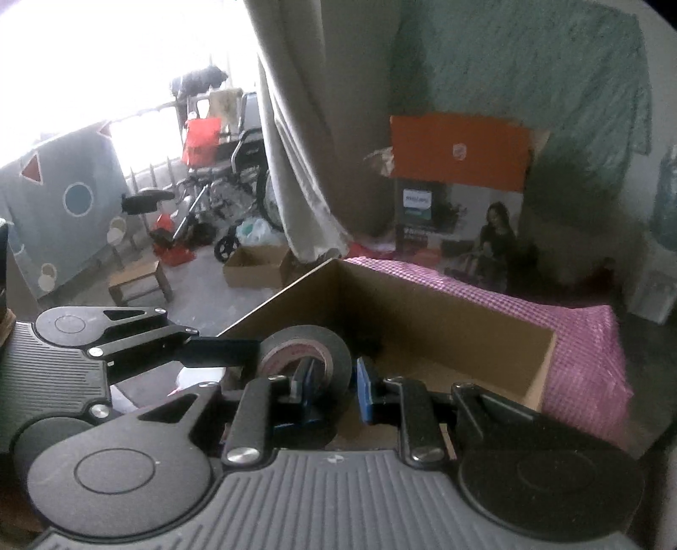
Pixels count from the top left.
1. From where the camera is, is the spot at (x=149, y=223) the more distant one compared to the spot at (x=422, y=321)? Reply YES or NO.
YES
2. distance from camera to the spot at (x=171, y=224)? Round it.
1.6 meters
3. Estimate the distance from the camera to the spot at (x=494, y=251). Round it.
0.9 meters
